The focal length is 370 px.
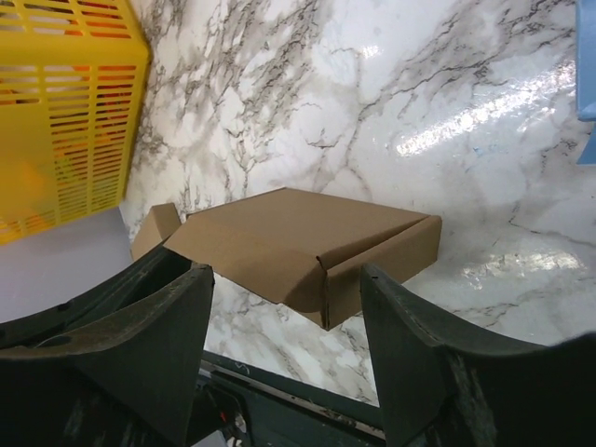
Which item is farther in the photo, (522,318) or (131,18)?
(131,18)

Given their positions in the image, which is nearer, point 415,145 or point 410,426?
point 410,426

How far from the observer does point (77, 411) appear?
0.201 feet

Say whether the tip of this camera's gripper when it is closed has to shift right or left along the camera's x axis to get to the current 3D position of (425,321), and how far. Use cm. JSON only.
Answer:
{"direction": "right", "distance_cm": 3.6}

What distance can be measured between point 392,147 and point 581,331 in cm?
12.0

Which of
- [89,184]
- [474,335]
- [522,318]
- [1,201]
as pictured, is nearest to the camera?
[474,335]

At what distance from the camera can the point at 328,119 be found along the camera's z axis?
9.11 inches

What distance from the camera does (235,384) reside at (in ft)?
1.578

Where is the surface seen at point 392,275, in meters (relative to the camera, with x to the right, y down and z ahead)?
(0.043, 0.023, 0.171)

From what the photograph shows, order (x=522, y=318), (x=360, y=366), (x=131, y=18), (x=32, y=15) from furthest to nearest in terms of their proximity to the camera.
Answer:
(x=131, y=18) → (x=32, y=15) → (x=360, y=366) → (x=522, y=318)

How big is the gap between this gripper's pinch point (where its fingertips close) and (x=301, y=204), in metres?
0.087

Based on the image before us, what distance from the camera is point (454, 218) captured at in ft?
0.597

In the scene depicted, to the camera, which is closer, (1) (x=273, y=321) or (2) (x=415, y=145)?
(2) (x=415, y=145)

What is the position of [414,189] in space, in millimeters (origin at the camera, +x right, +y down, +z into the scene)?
(61, -19, 195)

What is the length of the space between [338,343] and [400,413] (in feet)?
0.648

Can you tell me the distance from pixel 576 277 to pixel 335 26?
17.5cm

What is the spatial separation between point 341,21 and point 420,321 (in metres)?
0.181

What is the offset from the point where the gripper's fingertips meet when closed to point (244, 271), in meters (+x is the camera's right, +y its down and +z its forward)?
(-0.019, 0.001, 0.018)

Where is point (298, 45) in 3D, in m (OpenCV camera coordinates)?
(-0.001, -0.116, 0.235)

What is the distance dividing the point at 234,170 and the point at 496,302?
0.801 ft

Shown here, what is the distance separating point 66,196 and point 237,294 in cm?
35.7

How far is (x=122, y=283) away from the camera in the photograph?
219 millimetres

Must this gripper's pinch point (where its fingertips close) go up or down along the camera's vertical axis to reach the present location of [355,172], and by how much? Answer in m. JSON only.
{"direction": "up", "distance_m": 0.052}

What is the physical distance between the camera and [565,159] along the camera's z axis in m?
0.139

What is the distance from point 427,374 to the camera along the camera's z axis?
72 mm

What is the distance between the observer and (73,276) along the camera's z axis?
0.709 metres

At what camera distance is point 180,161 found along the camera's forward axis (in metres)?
0.437
